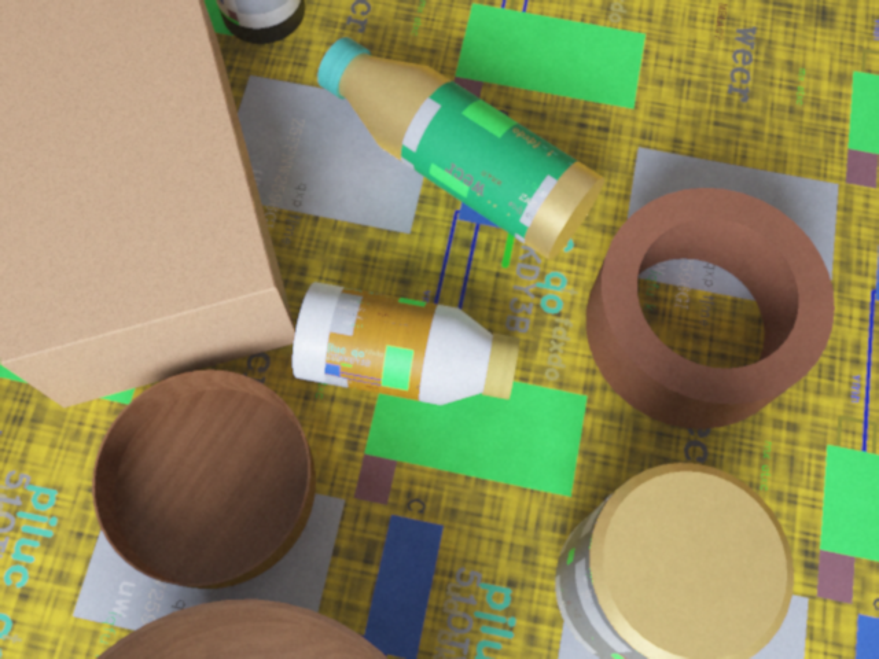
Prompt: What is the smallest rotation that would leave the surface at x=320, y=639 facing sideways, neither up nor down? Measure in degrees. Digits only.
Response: 21

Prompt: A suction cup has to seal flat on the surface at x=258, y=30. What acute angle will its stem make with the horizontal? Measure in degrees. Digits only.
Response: 1

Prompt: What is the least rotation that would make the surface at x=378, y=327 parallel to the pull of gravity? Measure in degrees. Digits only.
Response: 90

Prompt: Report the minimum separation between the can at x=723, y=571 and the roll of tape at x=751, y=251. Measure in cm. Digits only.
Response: 4.4

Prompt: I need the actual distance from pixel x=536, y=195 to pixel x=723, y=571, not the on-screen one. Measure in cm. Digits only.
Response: 20.2

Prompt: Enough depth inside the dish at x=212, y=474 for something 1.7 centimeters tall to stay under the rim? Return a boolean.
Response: true

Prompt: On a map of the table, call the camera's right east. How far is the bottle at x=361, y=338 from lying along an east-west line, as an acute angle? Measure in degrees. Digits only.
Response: 11

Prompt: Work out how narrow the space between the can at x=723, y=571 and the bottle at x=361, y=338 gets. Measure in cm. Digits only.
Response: 6.6

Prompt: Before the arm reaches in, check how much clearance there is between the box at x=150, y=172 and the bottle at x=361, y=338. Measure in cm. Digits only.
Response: 0.7

